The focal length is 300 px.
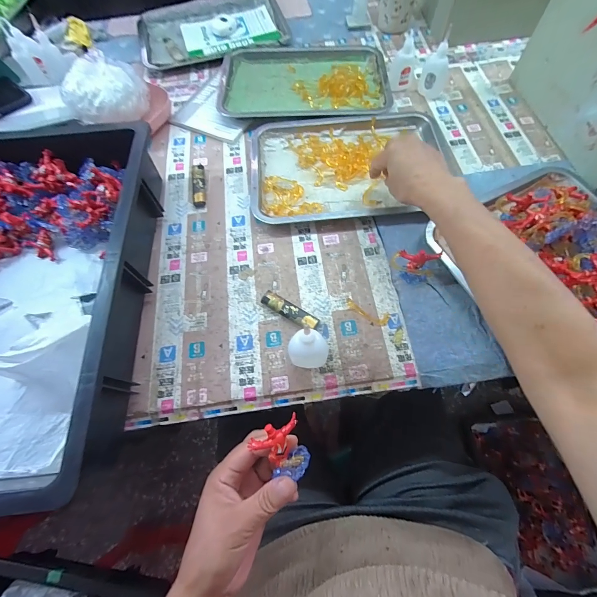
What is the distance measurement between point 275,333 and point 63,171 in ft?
1.206

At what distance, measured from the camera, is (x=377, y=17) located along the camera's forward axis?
0.611m

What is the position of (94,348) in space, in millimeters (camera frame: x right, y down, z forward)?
(-187, 46, 285)

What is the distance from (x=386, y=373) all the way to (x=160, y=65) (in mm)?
714

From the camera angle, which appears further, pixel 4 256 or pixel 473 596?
pixel 4 256

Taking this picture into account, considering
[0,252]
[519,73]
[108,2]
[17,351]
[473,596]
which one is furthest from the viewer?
[108,2]

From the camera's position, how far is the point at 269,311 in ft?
1.297

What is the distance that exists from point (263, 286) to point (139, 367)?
0.181 meters

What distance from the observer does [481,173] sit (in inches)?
18.14

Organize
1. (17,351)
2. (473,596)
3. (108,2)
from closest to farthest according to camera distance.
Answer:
(473,596), (17,351), (108,2)

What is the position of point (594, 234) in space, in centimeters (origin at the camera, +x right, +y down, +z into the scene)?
(37.3, -8.1, 36.1)

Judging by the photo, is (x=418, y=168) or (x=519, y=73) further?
(x=519, y=73)

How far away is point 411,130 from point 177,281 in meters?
0.454

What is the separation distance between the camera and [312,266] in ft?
1.371

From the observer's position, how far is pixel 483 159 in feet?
1.549

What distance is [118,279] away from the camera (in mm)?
323

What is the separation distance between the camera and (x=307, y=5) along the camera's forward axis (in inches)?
26.17

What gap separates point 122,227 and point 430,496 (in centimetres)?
51.3

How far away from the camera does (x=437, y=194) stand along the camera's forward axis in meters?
0.306

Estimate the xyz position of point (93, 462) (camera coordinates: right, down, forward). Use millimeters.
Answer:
(-613, 492, 938)

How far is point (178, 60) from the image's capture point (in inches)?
23.72

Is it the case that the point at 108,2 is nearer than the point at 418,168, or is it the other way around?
the point at 418,168

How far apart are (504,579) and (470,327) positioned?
30.1 centimetres
